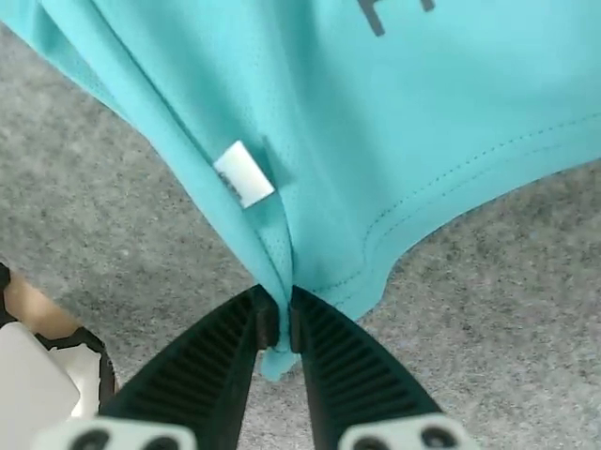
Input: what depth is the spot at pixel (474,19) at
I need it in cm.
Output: 11.7
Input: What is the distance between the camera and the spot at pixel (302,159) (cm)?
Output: 13.5
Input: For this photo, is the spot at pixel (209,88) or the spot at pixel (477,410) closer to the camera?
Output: spot at pixel (209,88)
